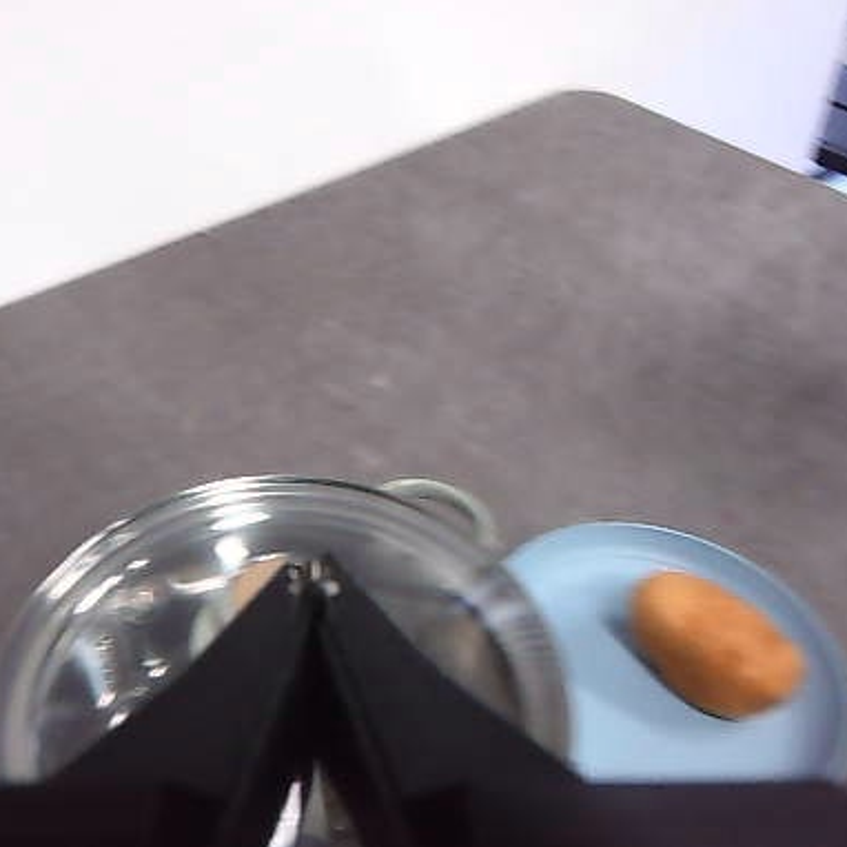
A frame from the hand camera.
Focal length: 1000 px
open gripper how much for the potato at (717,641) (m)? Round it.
About 0.06 metres
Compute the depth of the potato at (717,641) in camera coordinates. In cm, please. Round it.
About 53 centimetres
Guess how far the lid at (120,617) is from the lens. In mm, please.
About 467 millimetres
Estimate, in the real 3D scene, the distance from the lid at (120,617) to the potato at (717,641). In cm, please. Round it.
About 31 centimetres
